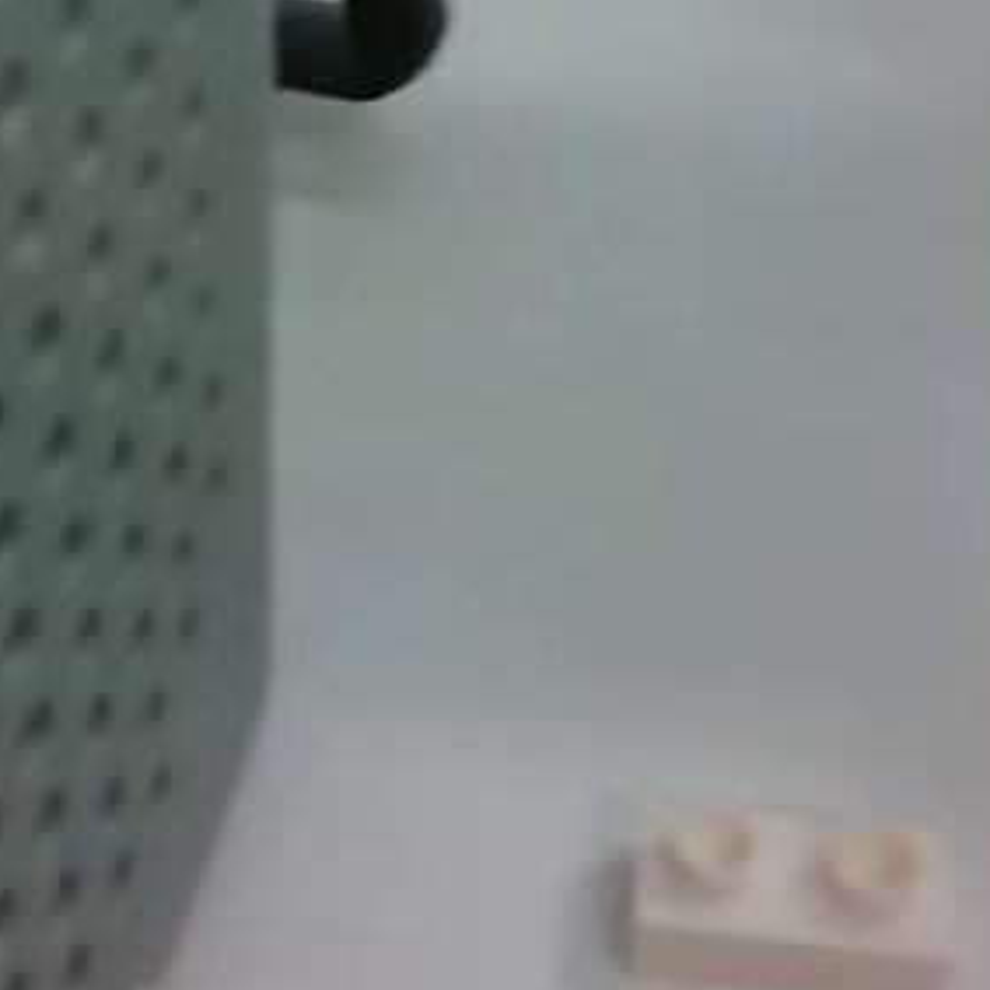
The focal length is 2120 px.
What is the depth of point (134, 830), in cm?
18.9
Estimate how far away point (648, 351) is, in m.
0.299
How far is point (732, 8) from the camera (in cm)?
36.9
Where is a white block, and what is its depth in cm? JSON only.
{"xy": [750, 900], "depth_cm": 21.8}
